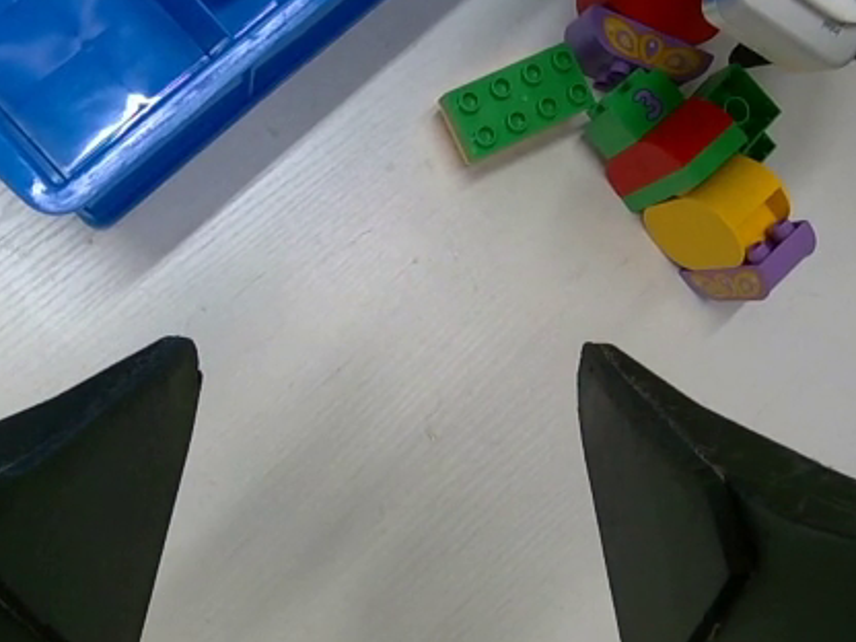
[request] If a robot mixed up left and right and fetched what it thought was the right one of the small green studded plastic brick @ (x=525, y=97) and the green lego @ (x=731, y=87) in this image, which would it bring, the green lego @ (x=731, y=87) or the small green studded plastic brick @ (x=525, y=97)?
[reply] the small green studded plastic brick
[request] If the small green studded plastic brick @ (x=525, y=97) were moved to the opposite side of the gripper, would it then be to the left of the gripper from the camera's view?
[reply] yes
